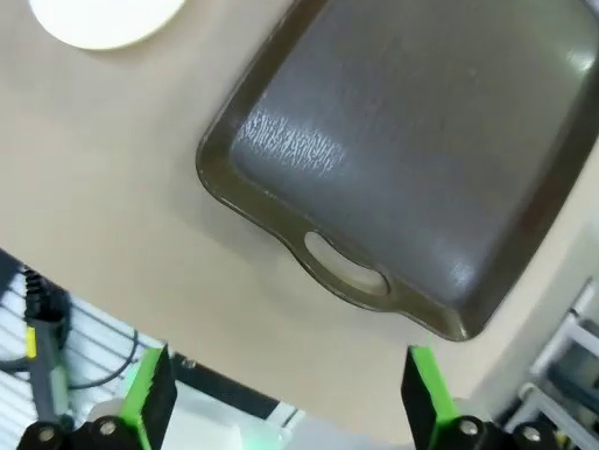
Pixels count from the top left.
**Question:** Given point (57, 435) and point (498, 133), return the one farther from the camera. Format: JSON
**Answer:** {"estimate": "point (498, 133)"}

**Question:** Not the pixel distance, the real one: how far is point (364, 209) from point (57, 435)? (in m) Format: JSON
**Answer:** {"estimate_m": 0.275}

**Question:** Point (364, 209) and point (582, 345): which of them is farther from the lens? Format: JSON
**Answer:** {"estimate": "point (582, 345)"}

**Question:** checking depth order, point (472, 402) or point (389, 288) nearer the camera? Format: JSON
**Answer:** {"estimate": "point (389, 288)"}

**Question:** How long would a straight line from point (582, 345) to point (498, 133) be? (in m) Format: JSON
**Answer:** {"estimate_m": 1.635}

